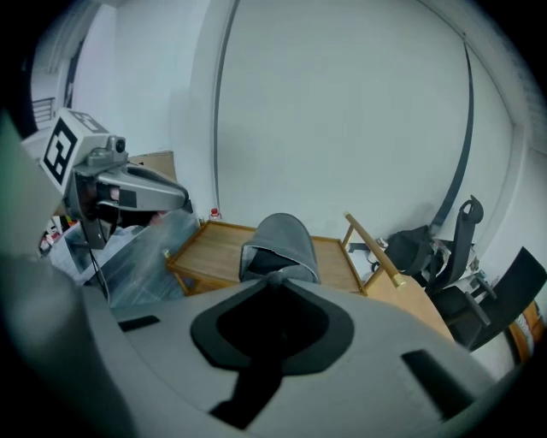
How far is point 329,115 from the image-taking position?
0.484 m

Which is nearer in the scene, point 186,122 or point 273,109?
point 186,122

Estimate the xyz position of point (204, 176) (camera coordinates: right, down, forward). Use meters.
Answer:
(-0.351, -0.193, 0.571)

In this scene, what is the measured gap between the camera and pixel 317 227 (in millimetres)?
763

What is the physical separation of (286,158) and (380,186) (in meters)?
0.576

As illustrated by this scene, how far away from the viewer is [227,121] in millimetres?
513

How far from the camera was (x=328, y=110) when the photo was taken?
1.550ft

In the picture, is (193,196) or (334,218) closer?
(193,196)

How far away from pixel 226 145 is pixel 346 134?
0.588m

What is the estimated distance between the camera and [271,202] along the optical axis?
69.8cm

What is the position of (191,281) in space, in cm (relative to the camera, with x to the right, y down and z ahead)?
(-40.5, 31.0, 50.8)

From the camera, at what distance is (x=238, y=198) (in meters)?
0.691

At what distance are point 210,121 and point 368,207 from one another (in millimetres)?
987

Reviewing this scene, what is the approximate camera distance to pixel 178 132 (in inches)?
15.28

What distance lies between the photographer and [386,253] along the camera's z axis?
731mm

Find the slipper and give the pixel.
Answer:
(279,245)

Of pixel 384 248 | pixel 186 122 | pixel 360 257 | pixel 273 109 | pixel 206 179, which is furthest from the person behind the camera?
pixel 360 257

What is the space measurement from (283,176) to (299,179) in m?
0.084
